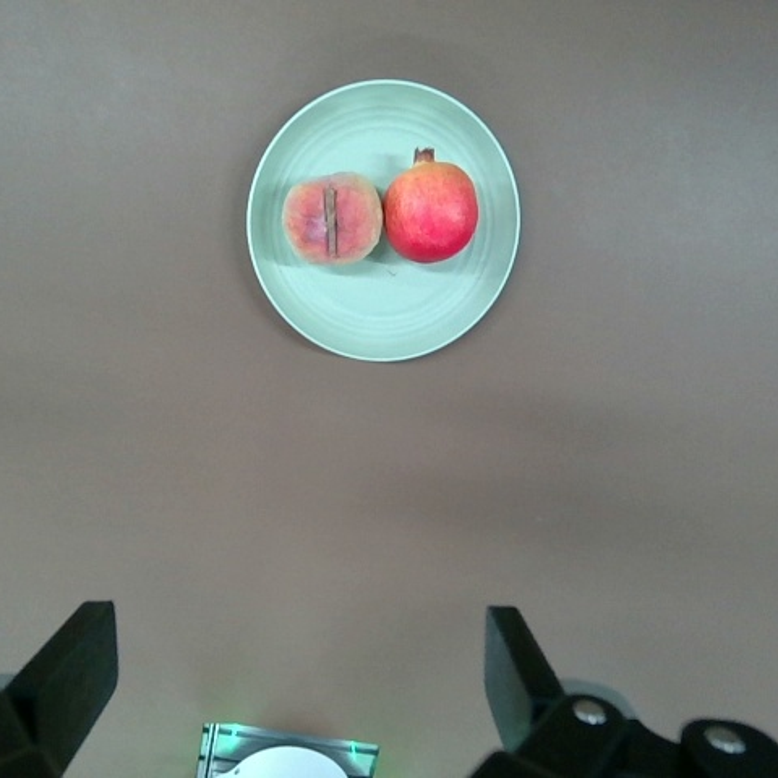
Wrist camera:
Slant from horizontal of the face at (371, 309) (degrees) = 7
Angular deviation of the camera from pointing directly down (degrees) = 16
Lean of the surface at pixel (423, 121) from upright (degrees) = 72
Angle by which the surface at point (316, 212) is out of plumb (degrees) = 77
